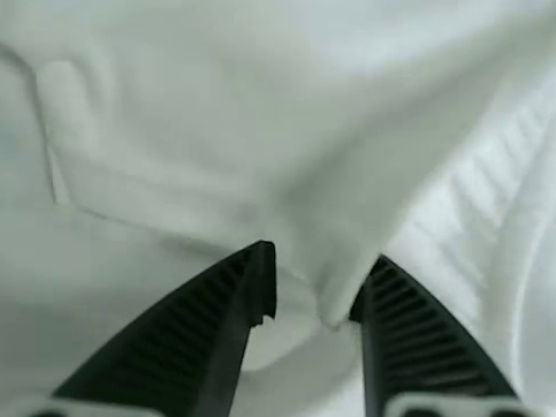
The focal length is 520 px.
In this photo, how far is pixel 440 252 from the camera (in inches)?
5.69

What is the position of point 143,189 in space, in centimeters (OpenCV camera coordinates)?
(-3.5, -0.5, 13.8)

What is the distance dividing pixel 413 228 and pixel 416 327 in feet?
0.145

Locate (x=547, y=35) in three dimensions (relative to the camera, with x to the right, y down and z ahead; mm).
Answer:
(71, -46, 135)

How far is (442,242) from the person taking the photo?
5.67 inches

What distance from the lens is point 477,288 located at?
5.97 inches

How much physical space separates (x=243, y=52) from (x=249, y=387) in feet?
0.298

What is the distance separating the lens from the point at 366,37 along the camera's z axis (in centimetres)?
13.8

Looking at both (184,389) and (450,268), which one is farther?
(450,268)

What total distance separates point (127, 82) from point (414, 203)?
8.1 cm

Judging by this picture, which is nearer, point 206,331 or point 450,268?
point 206,331

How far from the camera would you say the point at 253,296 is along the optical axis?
0.409 feet

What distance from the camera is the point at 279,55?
0.132 meters

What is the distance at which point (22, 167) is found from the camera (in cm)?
13.8

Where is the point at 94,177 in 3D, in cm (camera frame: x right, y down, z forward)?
(-4.7, -0.8, 13.6)

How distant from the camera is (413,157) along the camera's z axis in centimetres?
13.9

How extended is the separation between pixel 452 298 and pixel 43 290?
11.2cm

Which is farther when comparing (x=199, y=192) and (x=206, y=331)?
(x=199, y=192)

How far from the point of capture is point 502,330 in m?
0.154

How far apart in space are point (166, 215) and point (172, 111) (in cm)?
2.8

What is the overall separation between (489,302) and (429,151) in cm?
4.9
